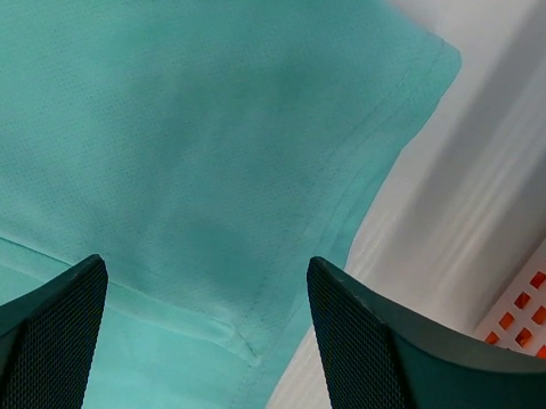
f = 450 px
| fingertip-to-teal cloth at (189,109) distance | 6 centimeters |
